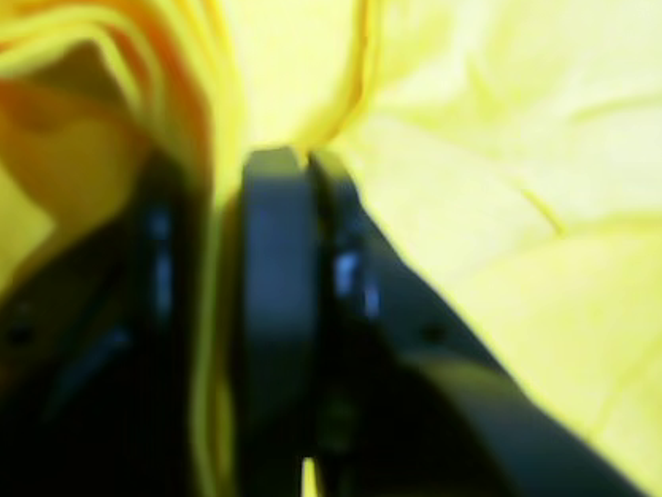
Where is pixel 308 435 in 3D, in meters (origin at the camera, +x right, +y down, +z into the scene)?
(-0.003, 0.021, 0.097)

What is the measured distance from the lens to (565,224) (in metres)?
0.205

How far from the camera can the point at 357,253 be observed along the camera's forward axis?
0.095 m

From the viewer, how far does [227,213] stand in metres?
0.101

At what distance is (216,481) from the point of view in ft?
0.329

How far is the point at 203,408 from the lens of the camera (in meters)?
0.098

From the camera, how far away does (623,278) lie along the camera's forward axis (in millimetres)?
227

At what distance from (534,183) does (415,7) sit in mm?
47

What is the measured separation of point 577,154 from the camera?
0.208m

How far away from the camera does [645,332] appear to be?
0.231 metres

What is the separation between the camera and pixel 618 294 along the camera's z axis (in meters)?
0.226

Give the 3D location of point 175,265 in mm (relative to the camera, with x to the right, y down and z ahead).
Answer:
(-18, 2, 95)

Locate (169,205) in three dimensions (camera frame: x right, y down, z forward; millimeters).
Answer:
(-19, -5, 99)

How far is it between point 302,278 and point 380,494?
0.077 ft
